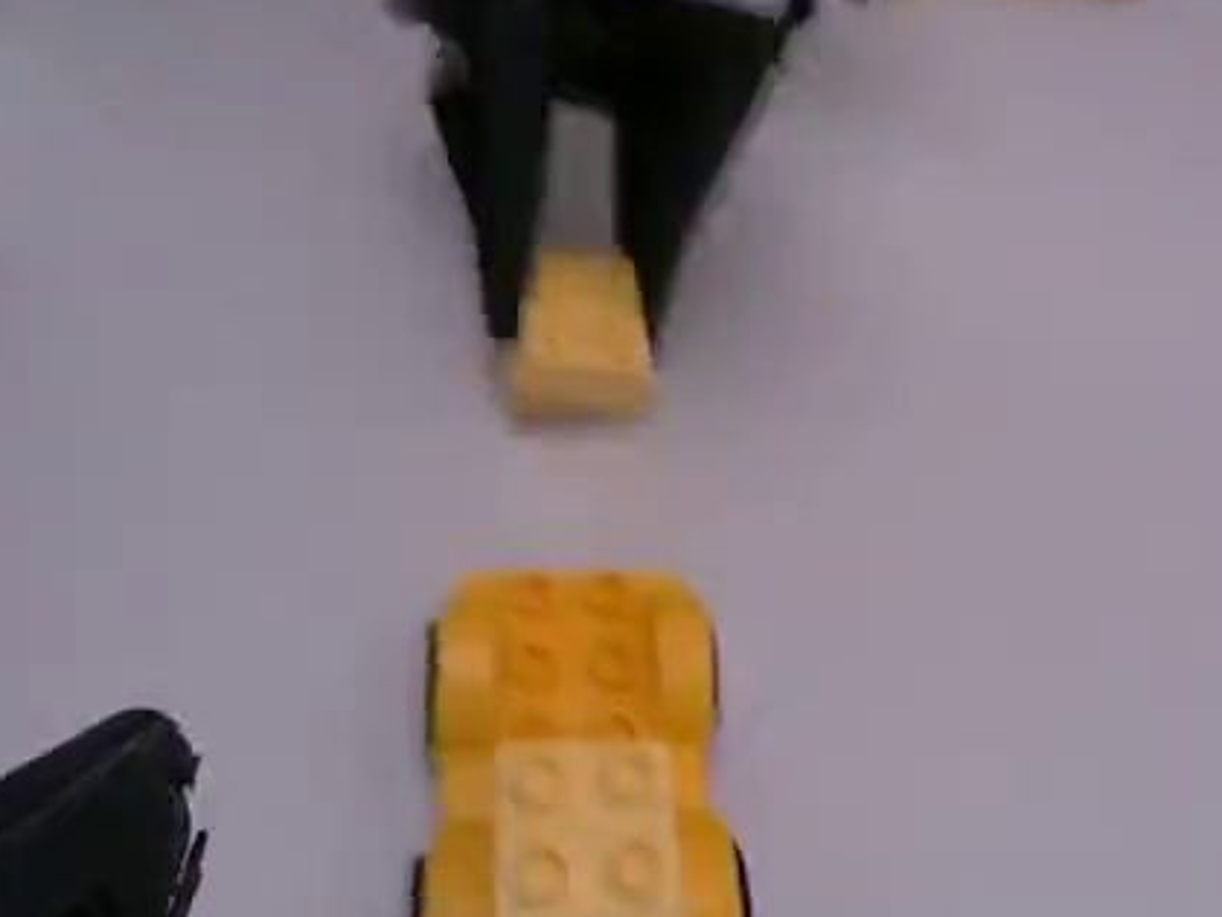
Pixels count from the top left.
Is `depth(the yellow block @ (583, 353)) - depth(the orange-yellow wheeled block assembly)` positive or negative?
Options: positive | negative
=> positive
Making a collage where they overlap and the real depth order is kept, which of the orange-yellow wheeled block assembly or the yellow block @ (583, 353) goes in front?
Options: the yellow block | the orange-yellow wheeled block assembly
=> the orange-yellow wheeled block assembly
